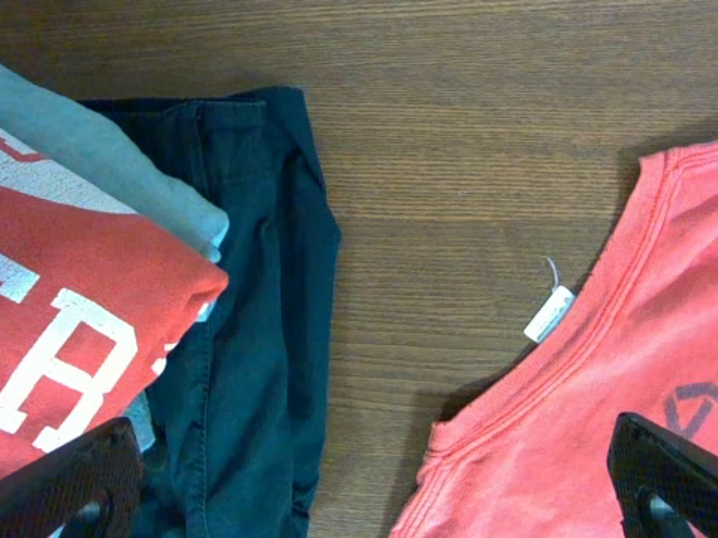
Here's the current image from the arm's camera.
Decreasing the gripper's distance from the navy garment at (x=259, y=284) requires a lateral move to the left.
To bring the folded red shirt at (x=35, y=329) to the horizontal middle of the image, push it to the right.
the depth move for the navy garment at (x=259, y=284) to reach the folded red shirt at (x=35, y=329), relative to the camera, is closer
The sideways direction that takes the gripper away from the collar tag at (x=549, y=316) is left.
